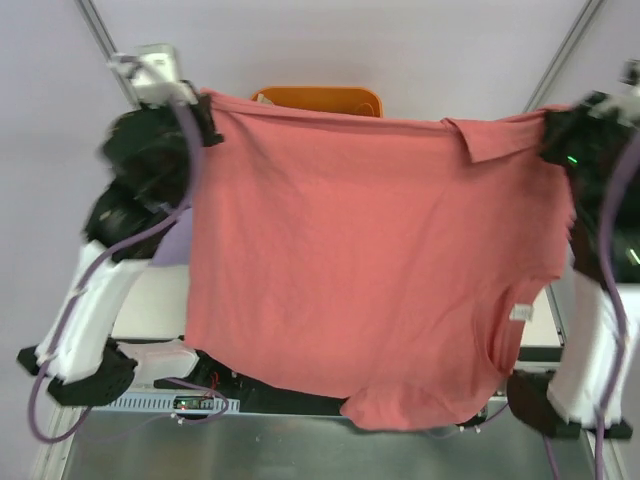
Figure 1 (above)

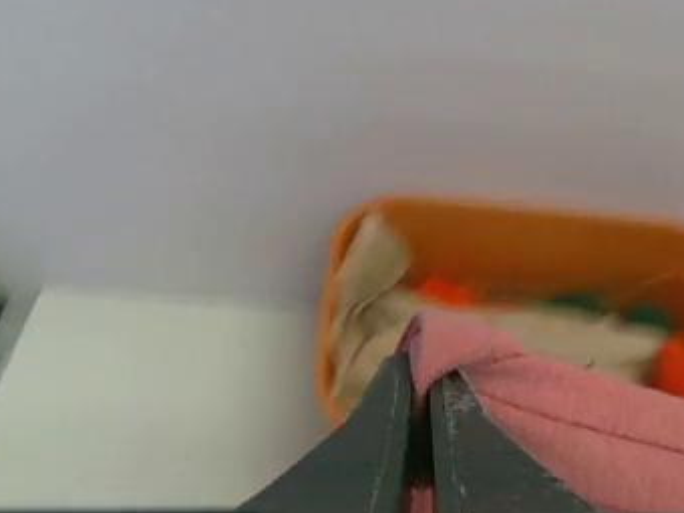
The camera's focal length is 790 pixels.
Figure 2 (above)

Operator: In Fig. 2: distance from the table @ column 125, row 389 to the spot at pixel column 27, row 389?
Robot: The segment joining the table @ column 125, row 389 and the spot at pixel column 27, row 389 has a length of 86 millimeters.
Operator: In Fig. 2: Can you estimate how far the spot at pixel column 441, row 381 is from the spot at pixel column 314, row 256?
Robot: The spot at pixel column 441, row 381 lies at a distance from the spot at pixel column 314, row 256 of about 640 millimeters.
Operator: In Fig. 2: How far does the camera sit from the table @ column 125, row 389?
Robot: The table @ column 125, row 389 sits 750 millimeters from the camera.
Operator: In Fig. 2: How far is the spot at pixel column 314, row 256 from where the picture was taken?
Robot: Measured from the camera, the spot at pixel column 314, row 256 is 765 millimeters away.
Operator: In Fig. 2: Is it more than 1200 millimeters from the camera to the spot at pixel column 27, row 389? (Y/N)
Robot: N
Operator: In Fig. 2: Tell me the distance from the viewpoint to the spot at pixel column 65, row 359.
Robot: The z-distance from the camera to the spot at pixel column 65, row 359 is 773 millimeters.
